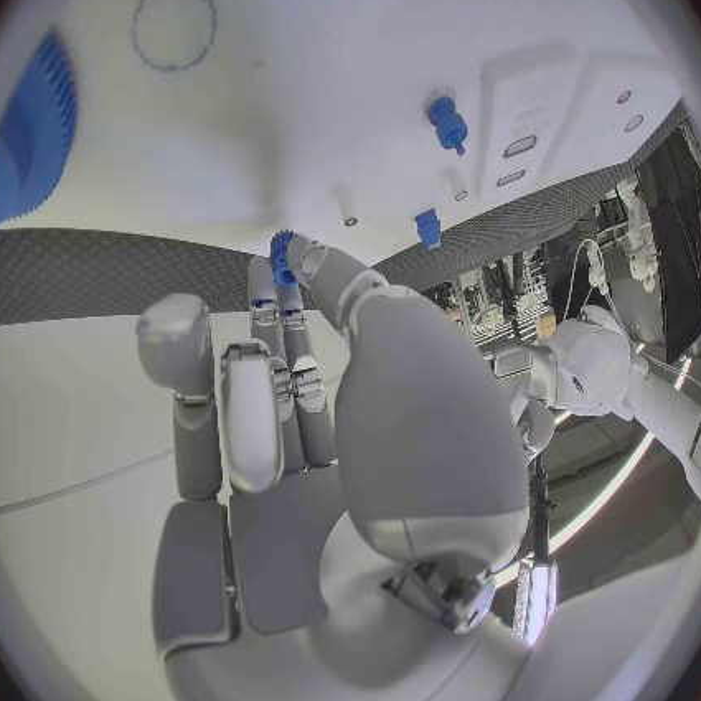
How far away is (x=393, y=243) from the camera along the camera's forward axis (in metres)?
0.233

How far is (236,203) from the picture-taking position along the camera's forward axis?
4.17 inches

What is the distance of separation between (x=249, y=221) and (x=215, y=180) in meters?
0.041

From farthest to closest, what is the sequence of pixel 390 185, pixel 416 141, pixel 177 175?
pixel 390 185 > pixel 416 141 > pixel 177 175

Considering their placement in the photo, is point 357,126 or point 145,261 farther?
point 145,261

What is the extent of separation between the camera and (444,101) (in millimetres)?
74

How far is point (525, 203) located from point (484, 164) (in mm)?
164

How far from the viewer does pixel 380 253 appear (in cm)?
25.2

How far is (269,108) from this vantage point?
0.203 feet

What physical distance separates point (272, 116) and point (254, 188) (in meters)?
0.041

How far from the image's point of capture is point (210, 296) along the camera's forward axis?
22.3cm

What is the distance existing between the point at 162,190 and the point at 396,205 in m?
0.159

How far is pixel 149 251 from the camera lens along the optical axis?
0.111 metres

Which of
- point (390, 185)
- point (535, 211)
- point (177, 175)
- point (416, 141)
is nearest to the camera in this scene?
point (177, 175)

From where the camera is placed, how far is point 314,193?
0.122 m

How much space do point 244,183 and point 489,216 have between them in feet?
0.891

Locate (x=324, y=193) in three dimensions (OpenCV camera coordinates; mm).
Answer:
(-16, -77, 124)

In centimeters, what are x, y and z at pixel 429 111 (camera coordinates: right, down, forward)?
(3.9, -9.2, 8.0)

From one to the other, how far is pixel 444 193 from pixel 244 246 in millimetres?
164

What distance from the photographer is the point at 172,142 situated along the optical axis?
0.055 metres

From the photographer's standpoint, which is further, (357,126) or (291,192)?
(291,192)

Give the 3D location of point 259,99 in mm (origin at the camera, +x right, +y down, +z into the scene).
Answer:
(-33, -73, 57)

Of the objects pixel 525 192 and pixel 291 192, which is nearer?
pixel 291 192
